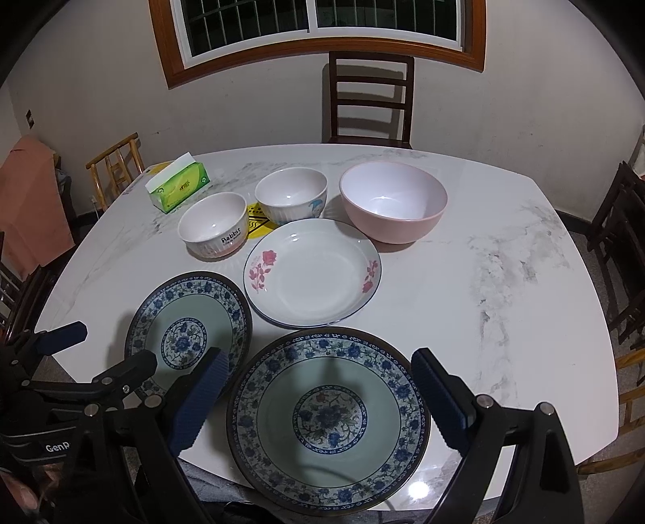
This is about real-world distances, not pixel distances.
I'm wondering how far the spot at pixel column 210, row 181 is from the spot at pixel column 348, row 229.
Straight line: 393 mm.
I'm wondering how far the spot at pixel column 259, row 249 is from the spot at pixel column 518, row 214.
Straight line: 515 mm.
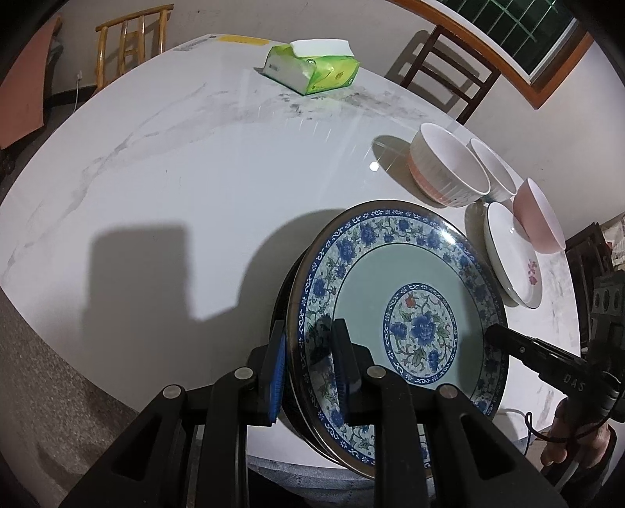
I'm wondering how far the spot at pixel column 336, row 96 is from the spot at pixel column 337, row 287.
Straight line: 334 mm.
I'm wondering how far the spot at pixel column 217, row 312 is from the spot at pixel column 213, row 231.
Straight line: 63 mm.
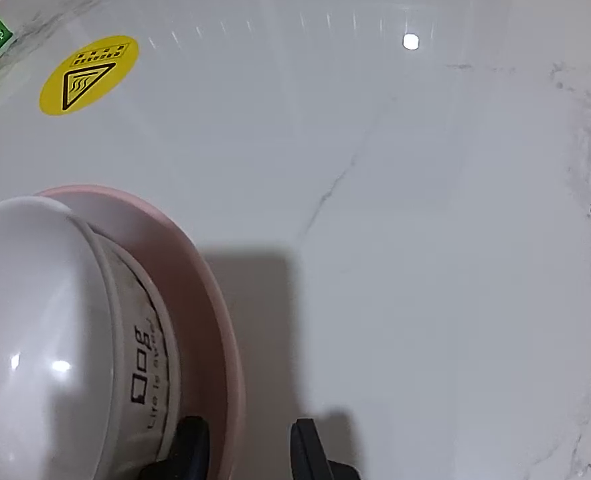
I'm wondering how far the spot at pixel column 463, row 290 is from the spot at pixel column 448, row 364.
Straight line: 36 mm.
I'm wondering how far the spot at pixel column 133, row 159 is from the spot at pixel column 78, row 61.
Straight line: 161 mm.
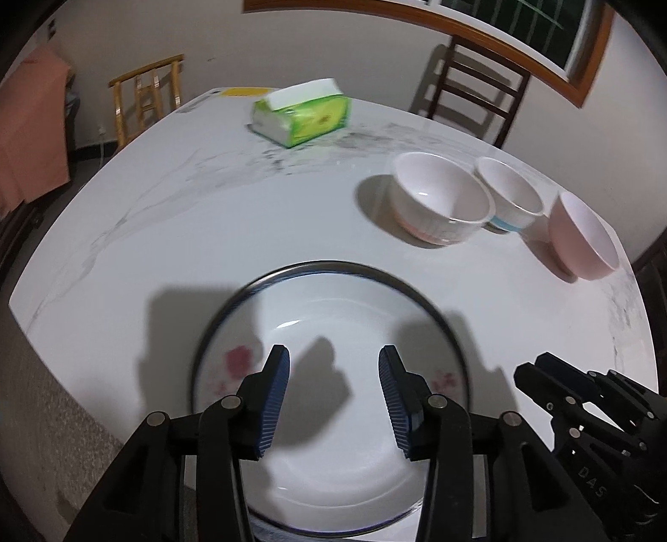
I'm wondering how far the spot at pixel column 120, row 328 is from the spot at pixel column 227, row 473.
Straight line: 220 mm.
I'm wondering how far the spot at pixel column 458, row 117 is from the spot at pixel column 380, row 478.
Straight line: 1247 mm.
